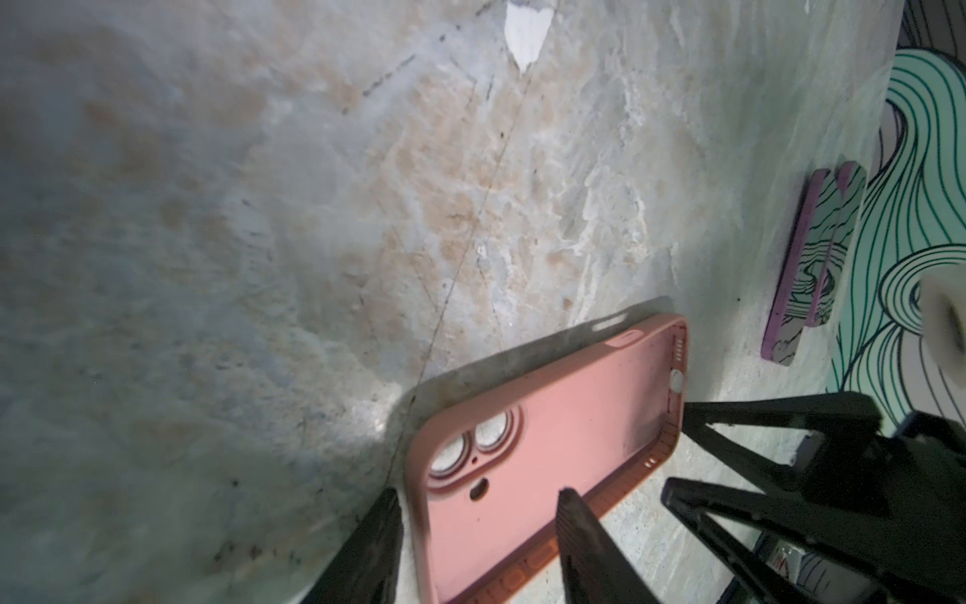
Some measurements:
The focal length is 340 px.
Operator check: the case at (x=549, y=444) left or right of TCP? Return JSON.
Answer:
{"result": "right"}
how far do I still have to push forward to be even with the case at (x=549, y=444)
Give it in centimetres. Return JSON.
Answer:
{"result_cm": 3.3}
